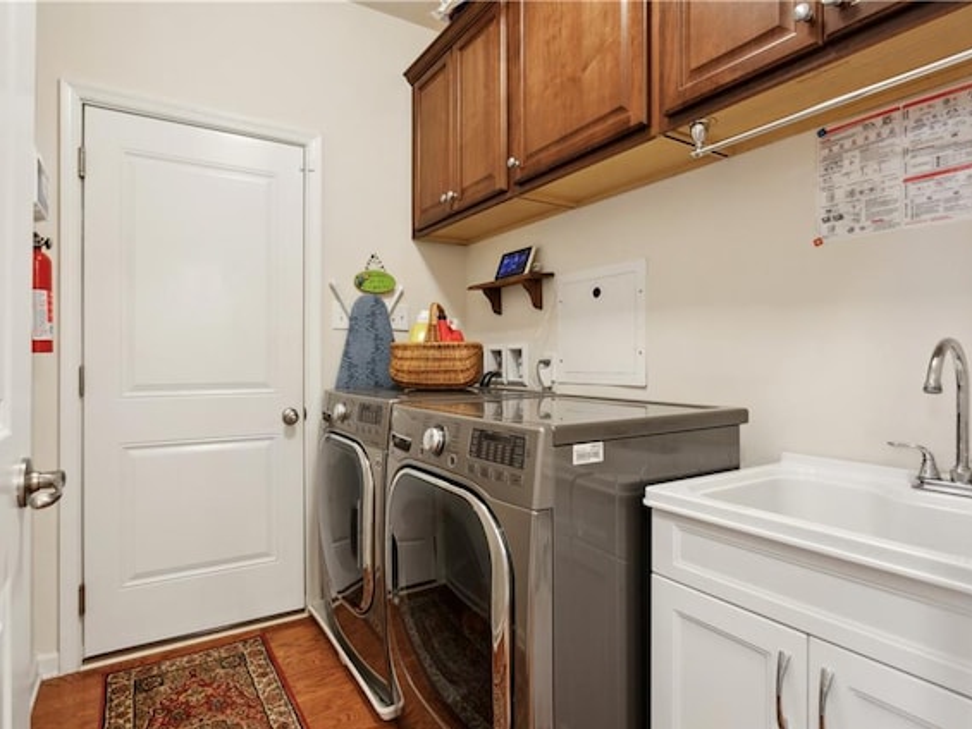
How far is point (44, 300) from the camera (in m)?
1.492
